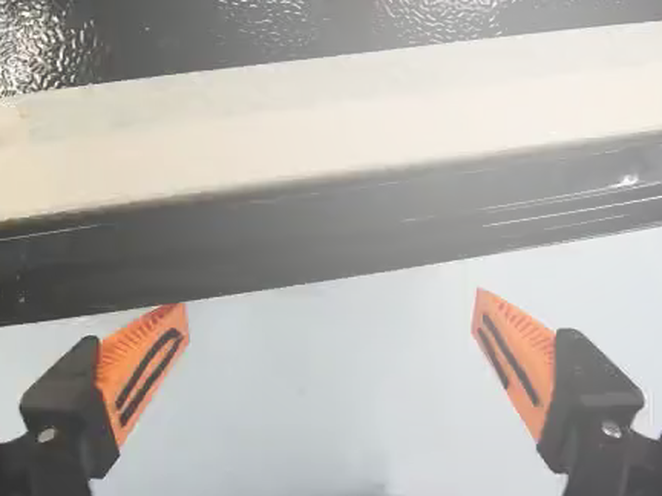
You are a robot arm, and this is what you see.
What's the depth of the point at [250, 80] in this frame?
About 142 mm from the camera.
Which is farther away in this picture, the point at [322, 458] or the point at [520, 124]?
The point at [322, 458].
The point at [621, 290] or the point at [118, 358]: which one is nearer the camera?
The point at [118, 358] is in front.
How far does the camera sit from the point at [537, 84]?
Close to 149 mm.
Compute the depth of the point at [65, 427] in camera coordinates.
Approximately 108 mm.
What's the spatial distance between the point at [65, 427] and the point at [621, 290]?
approx 1220 mm
